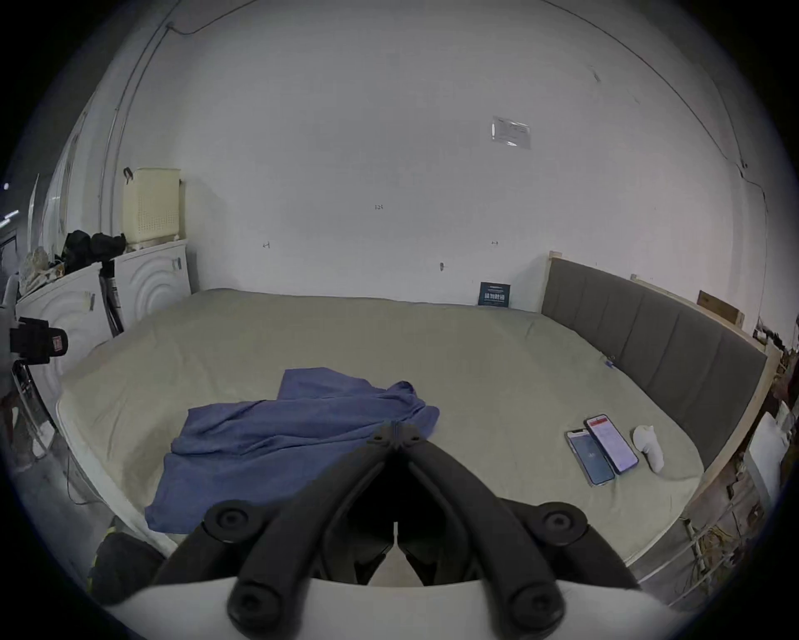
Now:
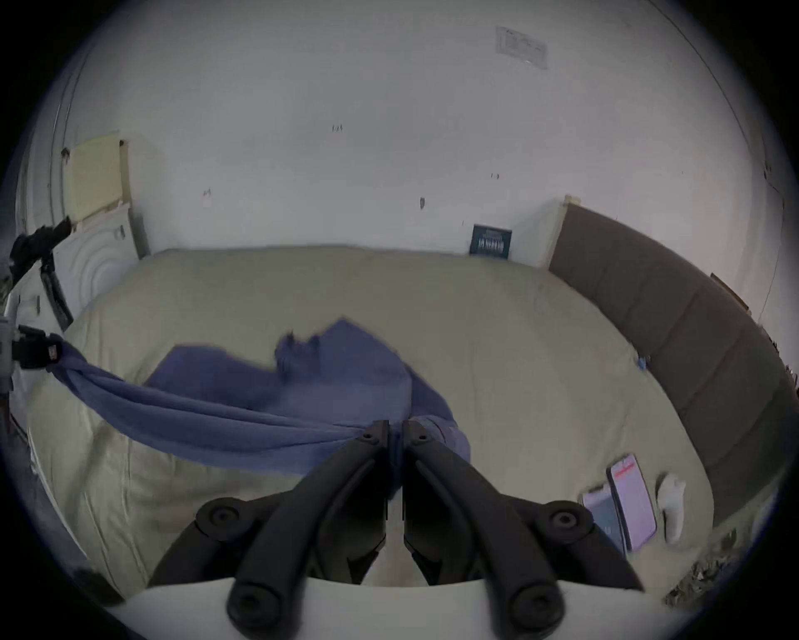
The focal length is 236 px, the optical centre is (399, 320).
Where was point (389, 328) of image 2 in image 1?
[431, 348]
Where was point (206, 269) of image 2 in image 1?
[274, 308]
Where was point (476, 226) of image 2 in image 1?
[482, 283]
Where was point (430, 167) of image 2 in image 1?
[446, 239]
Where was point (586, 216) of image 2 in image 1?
[565, 265]
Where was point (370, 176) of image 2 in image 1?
[402, 246]
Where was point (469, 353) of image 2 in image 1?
[483, 360]
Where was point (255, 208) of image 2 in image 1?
[309, 265]
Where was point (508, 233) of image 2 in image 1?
[507, 286]
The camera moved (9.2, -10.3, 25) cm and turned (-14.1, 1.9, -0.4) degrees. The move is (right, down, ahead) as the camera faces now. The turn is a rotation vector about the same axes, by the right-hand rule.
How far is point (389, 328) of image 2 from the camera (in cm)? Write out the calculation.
In image 1: (431, 348)
Lens distortion: small
Corrected for the turn = (431, 348) rotated by (14.1, -1.9, 0.4) degrees = (423, 290)
Shift in y = 290 - 328 = -38 px
Pixels from centre = 290 - 320 = -30 px
Depth = (focal length * move down - pixels from centre * move ahead) / shift = (236 * (-10.3) - (-30) * 25) / (-38) = (-2430.8 - (-750)) / (-38) = -1680.8 / (-38) = 44.2 cm
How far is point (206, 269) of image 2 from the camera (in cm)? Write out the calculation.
In image 1: (274, 308)
Lens distortion: too large to triangulate
Estimated depth ~ 62.5 cm
